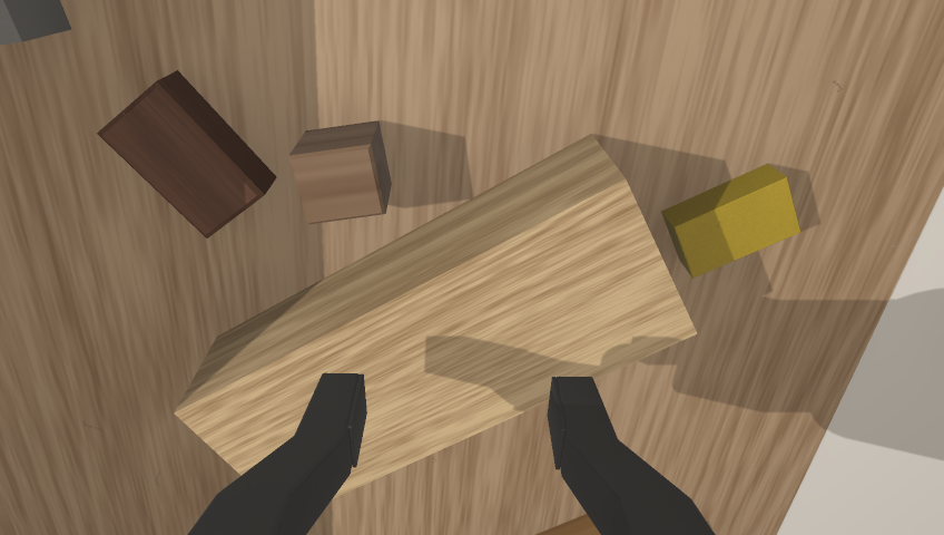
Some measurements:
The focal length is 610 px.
<question>Do I correct left or right to get aligned with the block @ (733, 220)?</question>
<answer>right</answer>
<question>Question for the scene: gripper goes 7 centimeters ahead in its facing direction — is the block @ (188, 154) still beyond it? Return a boolean.</question>
<answer>false</answer>
<question>The block @ (188, 154), left or right of the fingertips, and how much (centimeters)?</question>
<answer>7.3 centimeters left</answer>
<question>What's the approach-axis offset to the block @ (453, 321) from the fingertips (centimeters)?</question>
<answer>2.4 centimeters</answer>
<question>Tell the distance of the fingers tips to the block @ (342, 172). Use centimeters.</question>
<answer>6.5 centimeters</answer>
<question>The spot at pixel (18, 109), left of the hand or right of it?</question>
<answer>left</answer>
